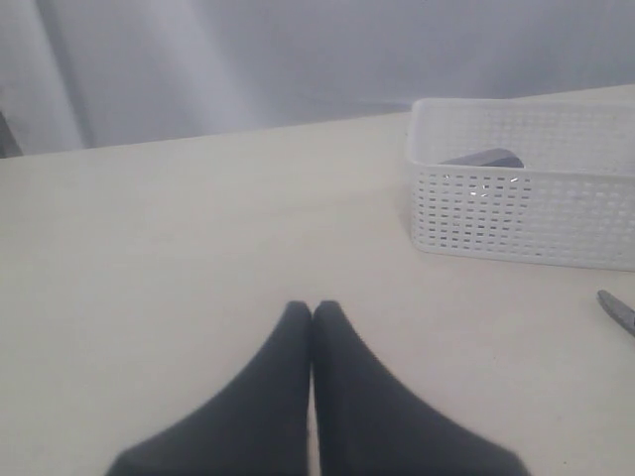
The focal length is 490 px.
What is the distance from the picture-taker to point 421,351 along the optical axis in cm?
34.7

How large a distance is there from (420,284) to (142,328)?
0.225 m

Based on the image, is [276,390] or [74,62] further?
[74,62]

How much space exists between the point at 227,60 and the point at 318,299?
0.392m

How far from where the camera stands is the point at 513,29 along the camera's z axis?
2.299 ft

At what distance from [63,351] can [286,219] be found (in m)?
0.226

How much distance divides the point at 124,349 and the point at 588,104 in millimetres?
473

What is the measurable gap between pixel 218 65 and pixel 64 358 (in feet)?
1.390

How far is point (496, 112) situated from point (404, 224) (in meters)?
0.151

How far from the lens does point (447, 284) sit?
0.404 m

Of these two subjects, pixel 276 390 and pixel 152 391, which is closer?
pixel 276 390

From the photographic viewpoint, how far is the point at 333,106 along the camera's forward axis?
2.349 feet

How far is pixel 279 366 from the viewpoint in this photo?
84 mm

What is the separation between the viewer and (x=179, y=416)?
0.316 metres

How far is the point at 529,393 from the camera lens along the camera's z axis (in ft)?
1.034

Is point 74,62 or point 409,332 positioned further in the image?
point 74,62

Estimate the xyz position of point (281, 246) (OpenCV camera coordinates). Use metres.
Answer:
(-0.032, 0.029, 0.460)

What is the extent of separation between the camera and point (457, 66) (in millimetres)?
719

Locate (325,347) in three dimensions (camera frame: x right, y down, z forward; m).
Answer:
(0.002, 0.025, 0.094)

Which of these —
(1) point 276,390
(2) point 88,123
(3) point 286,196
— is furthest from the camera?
(2) point 88,123

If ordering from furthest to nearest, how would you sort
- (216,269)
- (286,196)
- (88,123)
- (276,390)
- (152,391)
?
(88,123) → (286,196) → (216,269) → (152,391) → (276,390)

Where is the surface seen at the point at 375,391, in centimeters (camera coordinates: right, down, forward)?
(0.9, 2.7, 7.6)

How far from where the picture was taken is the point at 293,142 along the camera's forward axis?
2.134ft
